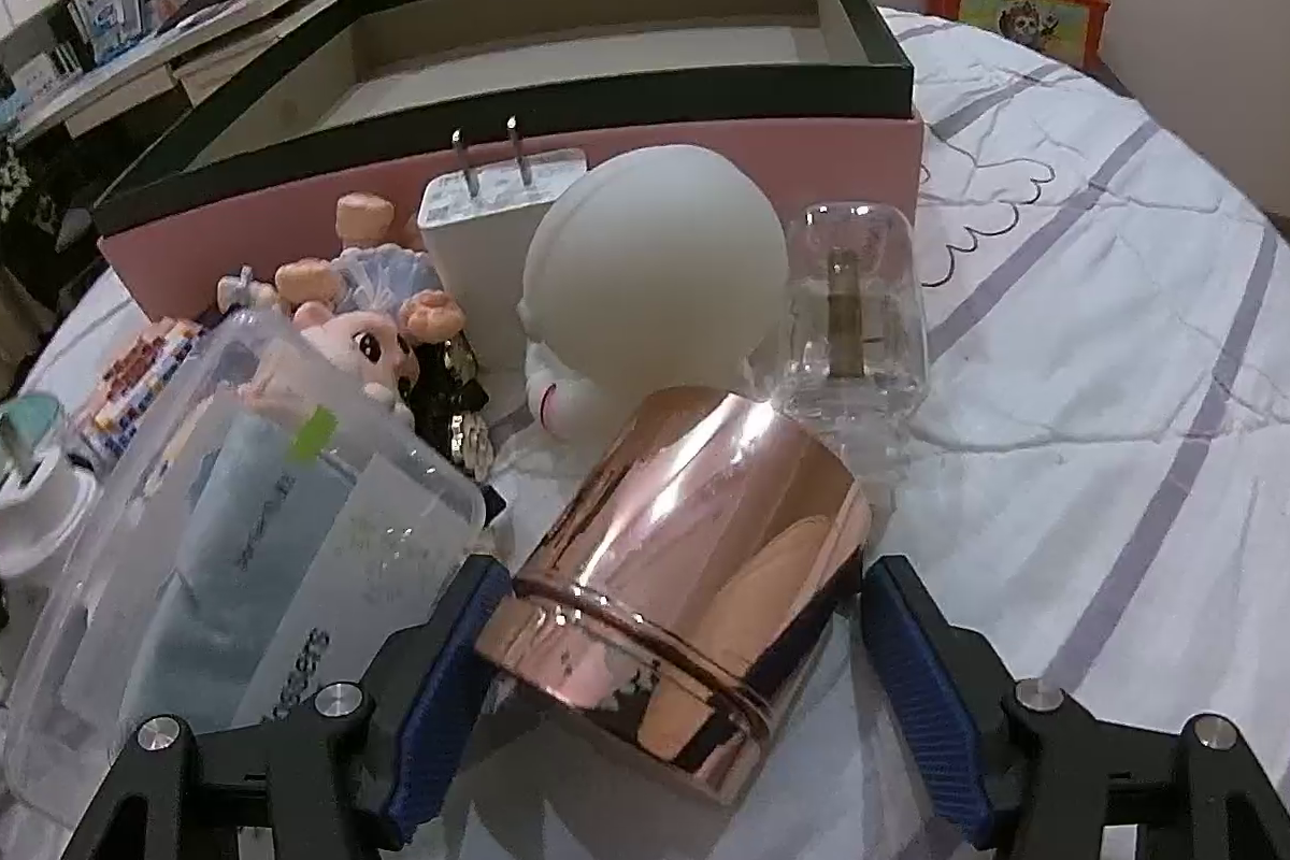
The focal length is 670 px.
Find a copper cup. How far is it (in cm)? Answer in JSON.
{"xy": [674, 603], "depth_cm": 8.3}
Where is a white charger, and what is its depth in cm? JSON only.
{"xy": [477, 219], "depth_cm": 13.5}
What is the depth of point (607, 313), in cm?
10.4
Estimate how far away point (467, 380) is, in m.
0.151
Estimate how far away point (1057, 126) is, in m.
0.219
